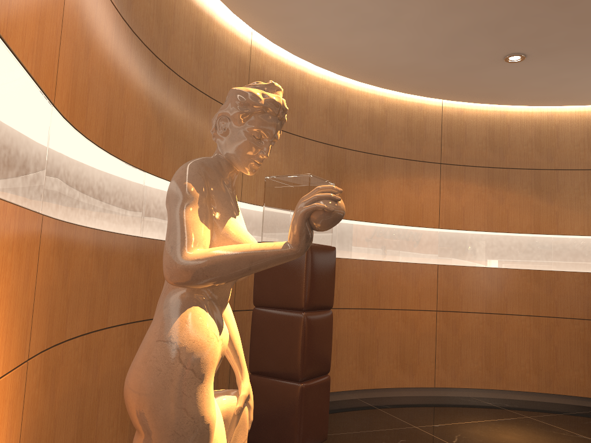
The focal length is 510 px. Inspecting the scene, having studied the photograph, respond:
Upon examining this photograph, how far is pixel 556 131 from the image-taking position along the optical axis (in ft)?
19.3

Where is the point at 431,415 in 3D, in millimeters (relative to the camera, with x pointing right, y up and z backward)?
(1286, -1837, -4842)

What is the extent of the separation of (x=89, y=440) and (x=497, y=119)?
17.4 feet

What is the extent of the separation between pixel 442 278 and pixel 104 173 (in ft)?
13.6

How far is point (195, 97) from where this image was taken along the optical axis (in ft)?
12.4

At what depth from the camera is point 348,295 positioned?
5.29m

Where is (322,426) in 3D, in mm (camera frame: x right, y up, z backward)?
(197, -1509, -3763)

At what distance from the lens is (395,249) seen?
18.4ft

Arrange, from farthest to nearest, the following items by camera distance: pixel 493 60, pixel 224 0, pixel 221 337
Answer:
pixel 493 60, pixel 224 0, pixel 221 337

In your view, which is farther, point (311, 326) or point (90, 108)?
point (311, 326)

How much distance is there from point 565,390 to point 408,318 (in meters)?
1.88

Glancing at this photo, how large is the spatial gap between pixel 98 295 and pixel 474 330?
14.4 ft

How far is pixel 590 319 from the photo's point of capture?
5.58 m

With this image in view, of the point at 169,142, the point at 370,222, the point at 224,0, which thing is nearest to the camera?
the point at 169,142

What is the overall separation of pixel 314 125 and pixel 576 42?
2372 mm

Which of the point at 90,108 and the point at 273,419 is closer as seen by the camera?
the point at 90,108

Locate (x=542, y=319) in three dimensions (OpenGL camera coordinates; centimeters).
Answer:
(274, -109, -569)

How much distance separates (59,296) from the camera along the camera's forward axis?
2.12m

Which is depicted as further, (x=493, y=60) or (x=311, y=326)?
(x=493, y=60)

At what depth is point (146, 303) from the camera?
3.23m

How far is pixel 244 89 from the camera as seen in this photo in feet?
4.66

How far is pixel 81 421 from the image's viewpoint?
8.15 ft

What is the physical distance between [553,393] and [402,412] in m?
1.93
